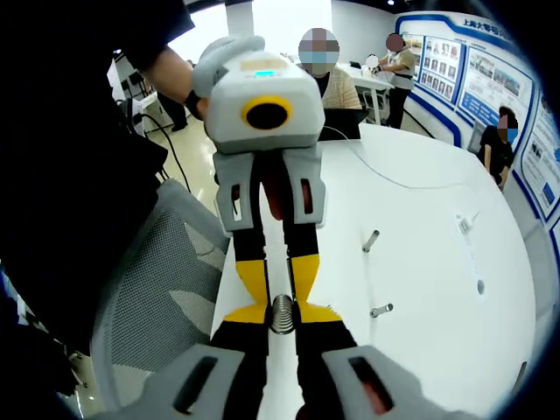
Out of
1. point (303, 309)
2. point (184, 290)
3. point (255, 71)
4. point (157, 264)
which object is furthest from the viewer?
point (184, 290)

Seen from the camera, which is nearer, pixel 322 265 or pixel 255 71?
pixel 255 71

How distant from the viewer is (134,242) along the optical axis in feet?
0.650

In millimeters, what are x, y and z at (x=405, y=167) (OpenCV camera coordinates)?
(379, -153, 467)

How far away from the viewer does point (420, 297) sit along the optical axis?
0.249 m

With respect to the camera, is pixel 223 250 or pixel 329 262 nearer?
pixel 329 262

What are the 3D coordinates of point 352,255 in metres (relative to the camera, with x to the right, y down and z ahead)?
(0.125, 0.071, 0.315)

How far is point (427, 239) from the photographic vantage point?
31.9 centimetres

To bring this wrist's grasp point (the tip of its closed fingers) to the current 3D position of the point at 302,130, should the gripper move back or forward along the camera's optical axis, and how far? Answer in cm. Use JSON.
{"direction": "back", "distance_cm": 2.3}

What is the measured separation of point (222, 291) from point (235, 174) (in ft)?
0.767

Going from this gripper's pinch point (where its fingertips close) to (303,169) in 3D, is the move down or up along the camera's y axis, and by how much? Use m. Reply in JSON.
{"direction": "up", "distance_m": 0.097}

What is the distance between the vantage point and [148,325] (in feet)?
0.622

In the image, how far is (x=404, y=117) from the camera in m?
2.466

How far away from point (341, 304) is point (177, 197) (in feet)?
1.044

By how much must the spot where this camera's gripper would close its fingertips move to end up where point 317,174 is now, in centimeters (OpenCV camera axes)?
(2.1, -9.3, 0.7)

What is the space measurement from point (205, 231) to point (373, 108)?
2.250m

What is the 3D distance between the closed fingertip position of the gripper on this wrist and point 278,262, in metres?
0.193

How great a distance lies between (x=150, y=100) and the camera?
2.003m

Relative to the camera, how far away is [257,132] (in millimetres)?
101

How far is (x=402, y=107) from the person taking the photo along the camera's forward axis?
171.7 cm

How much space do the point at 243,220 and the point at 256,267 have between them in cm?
3.3

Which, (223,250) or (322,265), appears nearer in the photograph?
(322,265)

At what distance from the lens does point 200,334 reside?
0.272 meters

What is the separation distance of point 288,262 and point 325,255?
0.206 meters

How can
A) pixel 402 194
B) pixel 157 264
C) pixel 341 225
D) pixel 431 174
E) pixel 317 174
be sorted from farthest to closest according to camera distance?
pixel 431 174 > pixel 402 194 > pixel 341 225 > pixel 157 264 > pixel 317 174

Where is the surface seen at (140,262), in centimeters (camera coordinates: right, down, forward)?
(-21.3, 6.7, 20.7)

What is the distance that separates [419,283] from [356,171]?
12.59 inches
